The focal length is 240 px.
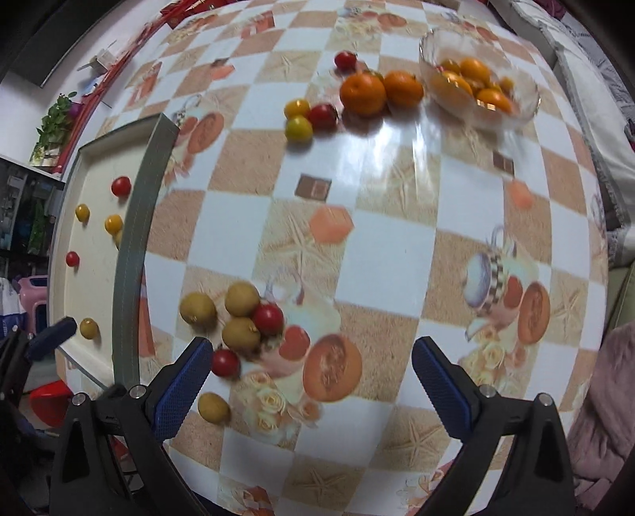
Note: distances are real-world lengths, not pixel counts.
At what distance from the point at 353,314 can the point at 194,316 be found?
0.369 feet

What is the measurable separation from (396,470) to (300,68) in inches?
15.43

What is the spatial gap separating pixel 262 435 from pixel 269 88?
32.2 cm

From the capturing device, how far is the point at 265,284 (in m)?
0.18

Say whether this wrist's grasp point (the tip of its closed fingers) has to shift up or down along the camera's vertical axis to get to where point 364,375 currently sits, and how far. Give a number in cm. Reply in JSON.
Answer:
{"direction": "down", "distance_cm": 3.7}

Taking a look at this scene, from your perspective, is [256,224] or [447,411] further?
[256,224]

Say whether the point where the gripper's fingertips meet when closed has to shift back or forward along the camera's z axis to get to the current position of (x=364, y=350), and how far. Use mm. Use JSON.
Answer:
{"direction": "forward", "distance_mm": 32}

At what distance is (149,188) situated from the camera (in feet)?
0.62

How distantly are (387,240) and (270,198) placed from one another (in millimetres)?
93

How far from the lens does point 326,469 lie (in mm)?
154

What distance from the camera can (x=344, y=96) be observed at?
158 millimetres

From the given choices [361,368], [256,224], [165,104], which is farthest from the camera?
[165,104]

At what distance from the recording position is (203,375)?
93 mm

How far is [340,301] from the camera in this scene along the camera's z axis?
167 mm

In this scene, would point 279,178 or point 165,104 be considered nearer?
point 279,178

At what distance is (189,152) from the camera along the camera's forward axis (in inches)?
7.95

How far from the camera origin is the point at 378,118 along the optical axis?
174 millimetres

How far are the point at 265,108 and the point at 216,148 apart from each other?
0.06 meters

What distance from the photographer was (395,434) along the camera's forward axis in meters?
0.15

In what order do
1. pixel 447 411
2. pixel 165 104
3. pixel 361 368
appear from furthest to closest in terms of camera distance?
pixel 165 104
pixel 361 368
pixel 447 411

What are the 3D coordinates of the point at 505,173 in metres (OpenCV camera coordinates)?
(0.171, -0.086, 0.152)

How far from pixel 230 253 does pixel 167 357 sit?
11.7cm

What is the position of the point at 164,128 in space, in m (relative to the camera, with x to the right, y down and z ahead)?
(-0.150, -0.145, 0.185)

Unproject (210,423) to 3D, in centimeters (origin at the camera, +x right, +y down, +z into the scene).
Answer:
(-9.1, 13.7, 17.5)

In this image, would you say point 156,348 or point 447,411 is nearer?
point 447,411

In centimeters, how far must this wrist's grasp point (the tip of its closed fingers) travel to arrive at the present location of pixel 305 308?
4.3

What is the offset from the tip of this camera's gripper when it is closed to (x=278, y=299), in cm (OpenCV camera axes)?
(-2.5, -1.6, 4.5)
